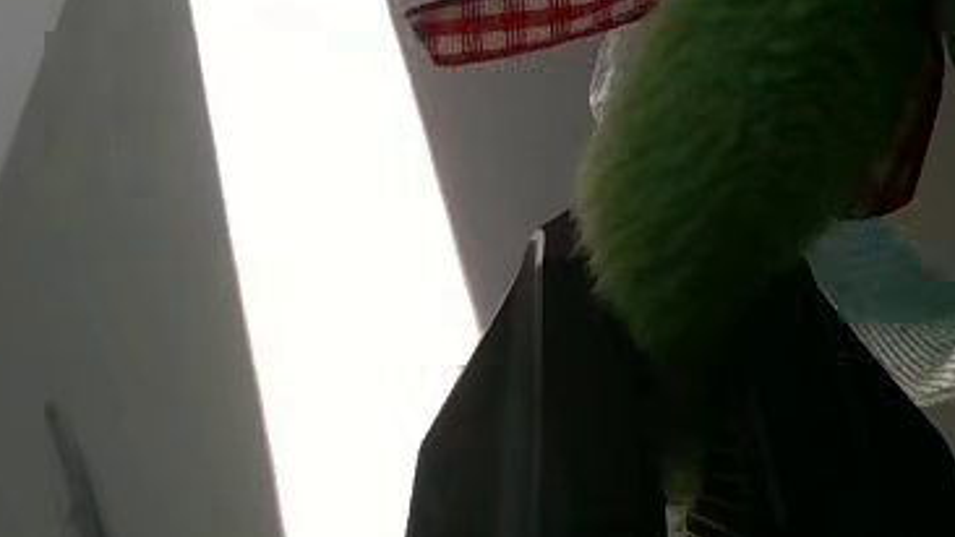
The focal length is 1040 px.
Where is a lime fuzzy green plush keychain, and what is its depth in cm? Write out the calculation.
Position in the image: (763, 92)
Endpoints: (652, 16), (909, 94)
Apparent span = √((909 − 652)² + (94 − 16)²) = 269 px
Actual span ≈ 1.8 cm
Distance = focal length × actual span ÷ apparent span = 1040 × 1.8 ÷ 269 = 7.0 cm
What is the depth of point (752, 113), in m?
0.066
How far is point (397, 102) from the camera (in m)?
0.343
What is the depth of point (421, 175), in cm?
32.5
